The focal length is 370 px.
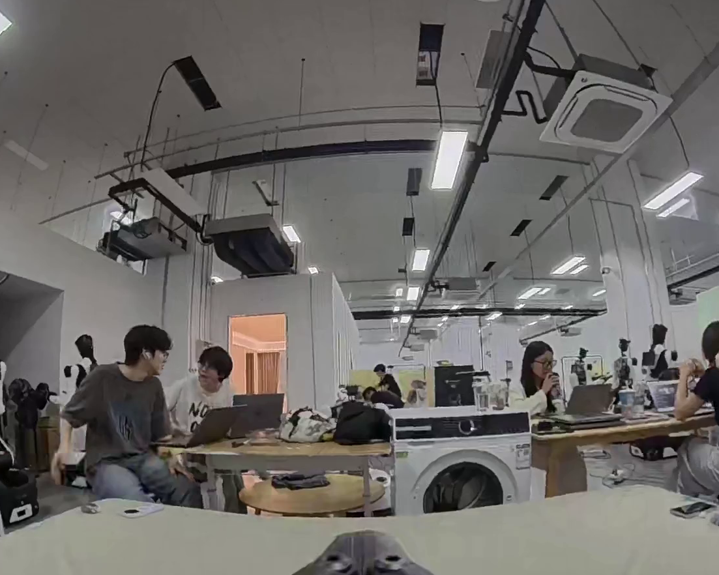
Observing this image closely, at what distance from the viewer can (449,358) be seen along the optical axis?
27.564 ft

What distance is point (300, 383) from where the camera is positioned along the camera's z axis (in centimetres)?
626.5

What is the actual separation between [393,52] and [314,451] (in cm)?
510.4

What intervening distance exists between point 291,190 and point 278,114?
7.431 ft

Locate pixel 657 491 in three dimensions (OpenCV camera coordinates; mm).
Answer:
(1030, 621, 855)

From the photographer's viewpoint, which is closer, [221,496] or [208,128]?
[221,496]

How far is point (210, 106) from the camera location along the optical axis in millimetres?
5254

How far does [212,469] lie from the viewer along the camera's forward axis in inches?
56.30

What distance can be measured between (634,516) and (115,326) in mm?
6172

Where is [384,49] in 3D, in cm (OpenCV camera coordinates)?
(33.5, -329.4, 450.7)

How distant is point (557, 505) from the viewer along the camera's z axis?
0.916 m

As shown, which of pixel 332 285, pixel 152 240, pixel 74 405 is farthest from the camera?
pixel 332 285

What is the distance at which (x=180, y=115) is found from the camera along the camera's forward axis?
533.9 cm

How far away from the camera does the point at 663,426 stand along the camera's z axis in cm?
126.3

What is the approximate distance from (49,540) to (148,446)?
1.029 m

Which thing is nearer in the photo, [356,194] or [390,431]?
[390,431]

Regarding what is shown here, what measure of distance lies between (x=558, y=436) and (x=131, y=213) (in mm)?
6091

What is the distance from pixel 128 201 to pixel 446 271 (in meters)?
7.332

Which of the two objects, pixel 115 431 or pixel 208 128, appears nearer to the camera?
pixel 115 431

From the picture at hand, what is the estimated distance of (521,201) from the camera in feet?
26.954

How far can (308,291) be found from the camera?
6.718m

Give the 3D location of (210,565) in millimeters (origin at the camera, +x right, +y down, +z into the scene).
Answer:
(-332, 581, 599)

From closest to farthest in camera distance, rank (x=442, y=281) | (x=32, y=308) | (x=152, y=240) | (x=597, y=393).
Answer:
(x=597, y=393), (x=32, y=308), (x=152, y=240), (x=442, y=281)
